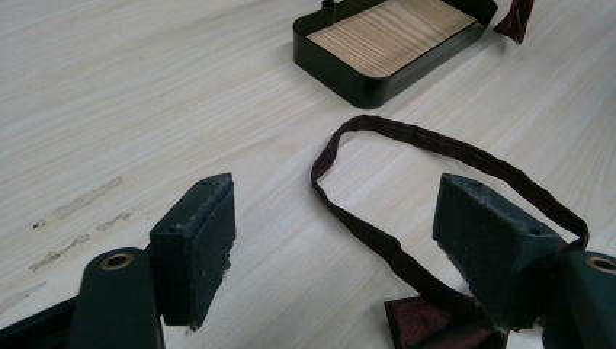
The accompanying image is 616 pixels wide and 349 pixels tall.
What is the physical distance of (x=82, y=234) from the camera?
17.2cm

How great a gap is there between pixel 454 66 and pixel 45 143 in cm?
33.1

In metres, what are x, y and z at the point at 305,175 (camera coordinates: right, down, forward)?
(-0.002, 0.000, 0.208)

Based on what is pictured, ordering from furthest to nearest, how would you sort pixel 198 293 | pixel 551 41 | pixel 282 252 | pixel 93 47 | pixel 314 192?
pixel 551 41 > pixel 93 47 > pixel 314 192 > pixel 282 252 > pixel 198 293

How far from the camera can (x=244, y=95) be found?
0.811 ft

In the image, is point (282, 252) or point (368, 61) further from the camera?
point (368, 61)

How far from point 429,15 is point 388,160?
19.9cm

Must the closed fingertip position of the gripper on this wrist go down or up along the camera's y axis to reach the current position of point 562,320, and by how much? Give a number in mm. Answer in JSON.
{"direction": "down", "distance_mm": 21}

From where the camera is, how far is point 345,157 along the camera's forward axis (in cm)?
21.9

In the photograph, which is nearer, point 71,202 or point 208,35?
point 71,202

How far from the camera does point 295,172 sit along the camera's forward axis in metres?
0.208

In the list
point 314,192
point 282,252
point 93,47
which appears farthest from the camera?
point 93,47

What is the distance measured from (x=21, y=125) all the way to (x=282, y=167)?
0.595ft

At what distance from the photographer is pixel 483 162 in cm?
21.3

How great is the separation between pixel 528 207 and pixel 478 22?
0.633 feet

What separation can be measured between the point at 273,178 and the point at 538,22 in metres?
0.370

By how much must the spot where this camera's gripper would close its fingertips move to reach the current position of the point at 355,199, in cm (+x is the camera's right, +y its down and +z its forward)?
(2.0, 0.9, 8.6)

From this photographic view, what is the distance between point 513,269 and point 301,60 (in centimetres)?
23.5

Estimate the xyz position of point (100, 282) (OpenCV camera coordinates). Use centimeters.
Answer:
(-4.1, 2.1, 6.2)

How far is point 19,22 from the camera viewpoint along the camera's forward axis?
0.919 feet

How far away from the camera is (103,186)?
0.191 meters

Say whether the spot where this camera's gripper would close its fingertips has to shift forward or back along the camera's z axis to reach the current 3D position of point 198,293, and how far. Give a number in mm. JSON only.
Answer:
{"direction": "back", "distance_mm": 41}

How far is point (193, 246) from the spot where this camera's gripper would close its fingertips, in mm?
57

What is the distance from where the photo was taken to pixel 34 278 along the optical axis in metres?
0.158

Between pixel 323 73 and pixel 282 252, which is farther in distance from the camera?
pixel 323 73

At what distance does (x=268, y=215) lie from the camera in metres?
0.188

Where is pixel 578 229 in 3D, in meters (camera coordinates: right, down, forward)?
(0.142, 0.029, 0.164)
